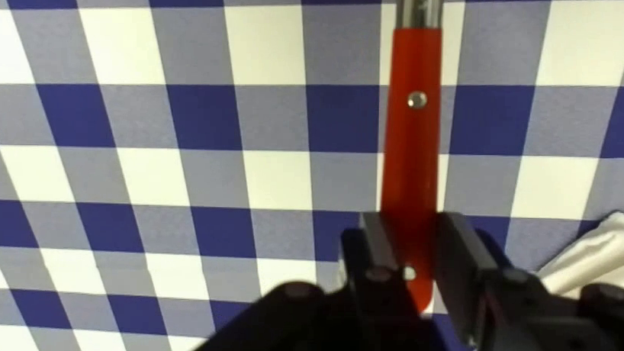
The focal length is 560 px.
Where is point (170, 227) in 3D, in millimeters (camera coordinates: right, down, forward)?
(-98, 36, 385)

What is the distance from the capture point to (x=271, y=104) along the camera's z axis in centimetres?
32.3

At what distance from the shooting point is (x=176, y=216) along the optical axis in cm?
37.9

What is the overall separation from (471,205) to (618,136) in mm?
88

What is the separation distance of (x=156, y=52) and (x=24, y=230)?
18.8 cm

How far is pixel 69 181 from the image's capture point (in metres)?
0.375

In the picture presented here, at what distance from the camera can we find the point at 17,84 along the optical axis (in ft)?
1.108

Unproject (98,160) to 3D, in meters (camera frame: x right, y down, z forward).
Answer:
(-0.138, -0.010, 0.361)

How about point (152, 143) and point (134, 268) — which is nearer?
point (152, 143)

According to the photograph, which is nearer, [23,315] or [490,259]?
[490,259]

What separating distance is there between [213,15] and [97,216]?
0.174 m

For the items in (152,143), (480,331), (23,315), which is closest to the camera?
(480,331)

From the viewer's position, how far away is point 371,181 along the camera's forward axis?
0.345 metres

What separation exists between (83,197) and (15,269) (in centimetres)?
10.6

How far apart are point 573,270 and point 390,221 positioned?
0.228 m

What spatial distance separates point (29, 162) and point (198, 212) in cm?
11.6

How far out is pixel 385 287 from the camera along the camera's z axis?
0.123 meters

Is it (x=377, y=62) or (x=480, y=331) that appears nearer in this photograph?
(x=480, y=331)

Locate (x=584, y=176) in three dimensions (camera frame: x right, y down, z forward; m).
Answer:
(0.157, 0.001, 0.324)

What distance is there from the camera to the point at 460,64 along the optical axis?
0.974ft

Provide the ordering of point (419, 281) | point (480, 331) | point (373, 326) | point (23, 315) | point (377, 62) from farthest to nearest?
point (23, 315) → point (377, 62) → point (419, 281) → point (480, 331) → point (373, 326)

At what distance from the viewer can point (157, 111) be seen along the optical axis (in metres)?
0.335

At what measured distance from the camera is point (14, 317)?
0.463 meters
